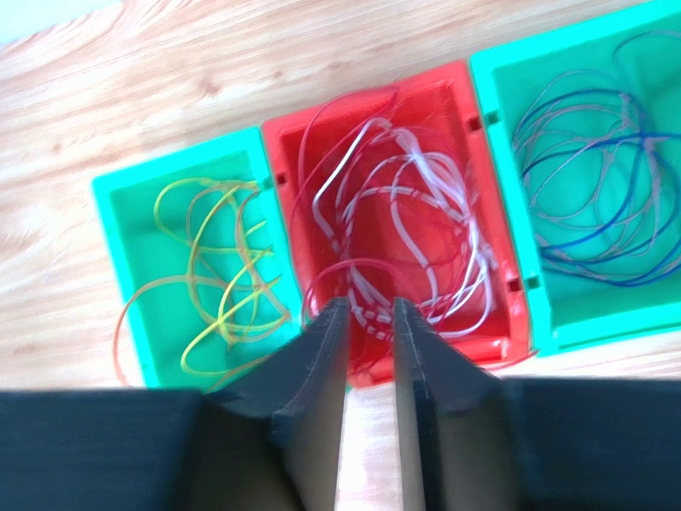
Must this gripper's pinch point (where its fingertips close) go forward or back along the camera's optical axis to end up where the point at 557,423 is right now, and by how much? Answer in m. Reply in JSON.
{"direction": "back", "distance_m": 0.118}

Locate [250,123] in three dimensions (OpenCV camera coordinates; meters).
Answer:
(-0.068, -0.101, 0.354)

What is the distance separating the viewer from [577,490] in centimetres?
2.8

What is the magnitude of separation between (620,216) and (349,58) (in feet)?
0.711

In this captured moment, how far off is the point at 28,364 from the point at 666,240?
1.721 ft

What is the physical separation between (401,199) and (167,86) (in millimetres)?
208

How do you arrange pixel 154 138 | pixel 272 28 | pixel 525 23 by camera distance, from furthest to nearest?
1. pixel 154 138
2. pixel 272 28
3. pixel 525 23

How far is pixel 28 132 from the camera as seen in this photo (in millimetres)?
407

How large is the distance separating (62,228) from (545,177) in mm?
393

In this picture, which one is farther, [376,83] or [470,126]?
[376,83]

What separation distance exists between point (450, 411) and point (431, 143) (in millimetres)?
293

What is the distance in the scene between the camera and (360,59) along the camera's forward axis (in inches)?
12.90

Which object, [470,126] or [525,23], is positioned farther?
[525,23]

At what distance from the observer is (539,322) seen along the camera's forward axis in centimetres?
24.4

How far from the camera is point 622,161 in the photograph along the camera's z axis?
0.286 meters

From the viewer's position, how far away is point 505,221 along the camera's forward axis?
240 mm

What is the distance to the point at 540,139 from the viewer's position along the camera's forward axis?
298mm

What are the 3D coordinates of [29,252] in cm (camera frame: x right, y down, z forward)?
(-27.3, -0.3, 41.7)

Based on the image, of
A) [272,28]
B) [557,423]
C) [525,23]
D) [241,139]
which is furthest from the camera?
[272,28]

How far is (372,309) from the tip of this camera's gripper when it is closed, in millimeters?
181

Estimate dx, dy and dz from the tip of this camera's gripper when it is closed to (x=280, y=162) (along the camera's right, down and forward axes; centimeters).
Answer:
(-4.3, -7.0, 11.7)

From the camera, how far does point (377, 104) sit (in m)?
0.250

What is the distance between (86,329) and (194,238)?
140 mm

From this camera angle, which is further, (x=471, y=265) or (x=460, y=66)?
(x=471, y=265)

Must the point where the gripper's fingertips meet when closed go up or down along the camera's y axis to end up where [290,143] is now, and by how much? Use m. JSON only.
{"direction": "up", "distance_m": 0.082}

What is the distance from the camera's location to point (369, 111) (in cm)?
25.5

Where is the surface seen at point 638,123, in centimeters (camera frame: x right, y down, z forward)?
(19.2, -8.5, 27.9)
